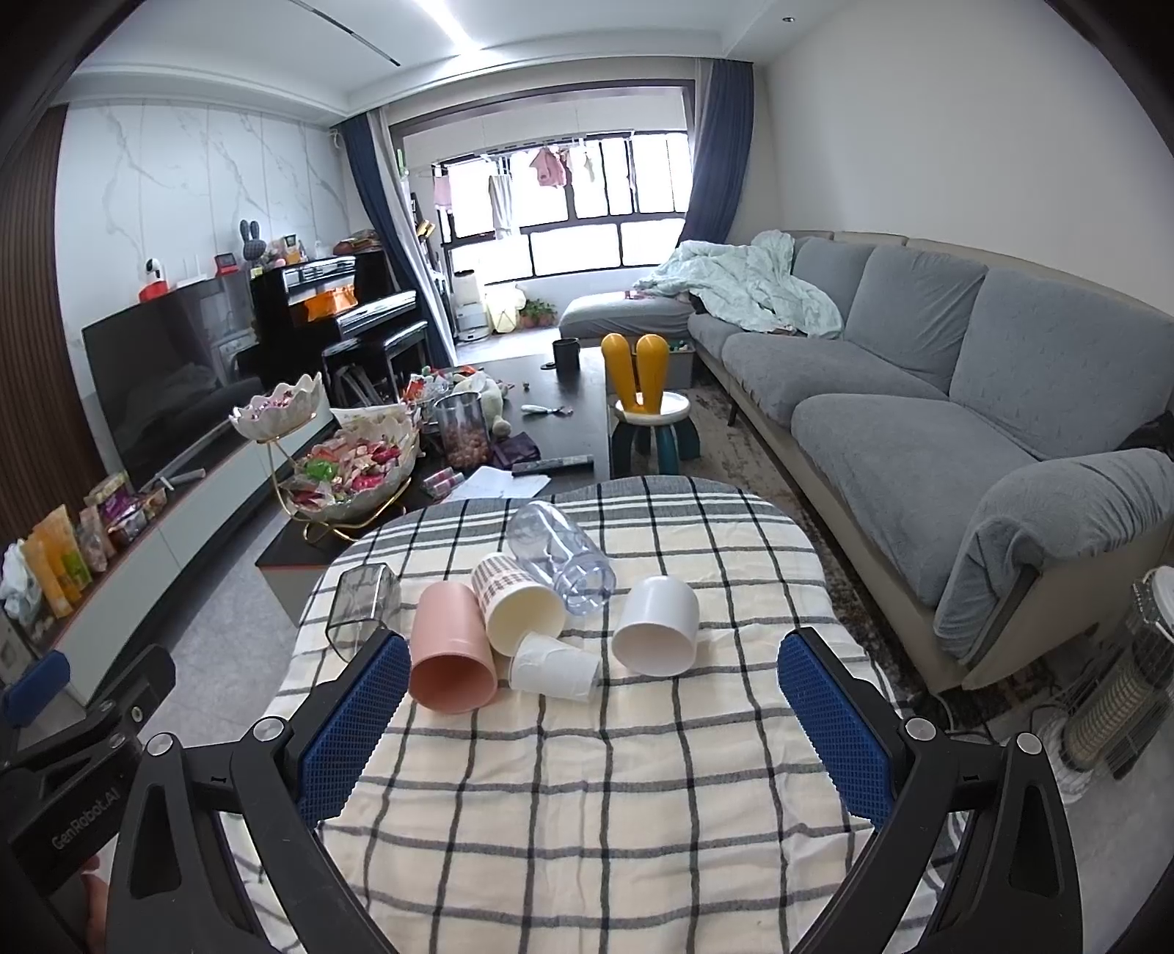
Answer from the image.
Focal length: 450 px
Suppose the white cup at pixel [654, 641] and the pink cup at pixel [454, 674] switched positions. On which side of the pink cup at pixel [454, 674] would the white cup at pixel [654, 641] then be, left or right?
Answer:
left
If we want the pink cup at pixel [454, 674] and the white cup at pixel [654, 641] less likely to touch, which way should the white cup at pixel [654, 641] be nudged sideways in the picture, left or right?
Answer:
right
